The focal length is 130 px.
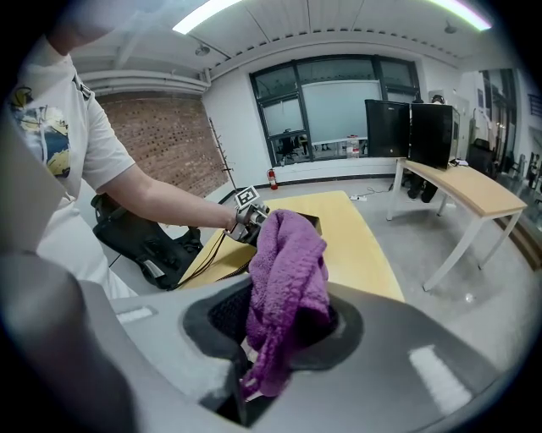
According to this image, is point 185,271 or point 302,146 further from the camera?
point 302,146

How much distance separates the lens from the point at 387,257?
0.86 meters

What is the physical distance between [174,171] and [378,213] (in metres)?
2.87

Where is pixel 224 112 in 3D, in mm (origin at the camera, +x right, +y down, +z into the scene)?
(-998, -2026, 2056)

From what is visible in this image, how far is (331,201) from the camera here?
533 millimetres

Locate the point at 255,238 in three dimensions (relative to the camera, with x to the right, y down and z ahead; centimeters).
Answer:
(-5.7, 6.7, 36.4)

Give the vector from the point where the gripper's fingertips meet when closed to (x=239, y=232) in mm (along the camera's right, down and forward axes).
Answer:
(-90, -6, 230)

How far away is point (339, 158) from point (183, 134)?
9.356ft

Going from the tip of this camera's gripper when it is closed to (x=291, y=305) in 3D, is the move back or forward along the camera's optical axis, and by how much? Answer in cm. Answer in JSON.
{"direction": "back", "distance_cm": 4.2}

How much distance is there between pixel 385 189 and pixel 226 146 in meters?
3.10

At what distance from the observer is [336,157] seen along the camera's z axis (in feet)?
7.54

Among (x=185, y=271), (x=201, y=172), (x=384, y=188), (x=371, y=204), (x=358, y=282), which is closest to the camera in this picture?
(x=358, y=282)

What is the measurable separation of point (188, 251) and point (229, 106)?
8.732 feet

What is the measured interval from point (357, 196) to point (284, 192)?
4.142 ft

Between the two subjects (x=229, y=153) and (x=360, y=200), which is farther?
(x=229, y=153)

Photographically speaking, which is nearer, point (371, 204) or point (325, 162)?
point (371, 204)

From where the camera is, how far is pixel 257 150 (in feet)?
7.89

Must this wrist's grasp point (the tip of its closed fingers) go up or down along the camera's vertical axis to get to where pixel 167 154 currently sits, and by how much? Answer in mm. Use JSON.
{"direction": "up", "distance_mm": 950}

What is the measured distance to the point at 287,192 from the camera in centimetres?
238.7

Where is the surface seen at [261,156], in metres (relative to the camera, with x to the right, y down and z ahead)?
(-0.283, -1.182, 2.471)

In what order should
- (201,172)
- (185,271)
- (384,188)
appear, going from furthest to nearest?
(201,172) > (384,188) > (185,271)

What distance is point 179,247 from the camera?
0.70 meters

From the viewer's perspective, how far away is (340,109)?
183.9cm

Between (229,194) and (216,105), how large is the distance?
1.98m

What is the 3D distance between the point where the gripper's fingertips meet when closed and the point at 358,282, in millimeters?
247

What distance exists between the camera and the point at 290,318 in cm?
6.4

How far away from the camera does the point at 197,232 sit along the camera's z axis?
0.97m
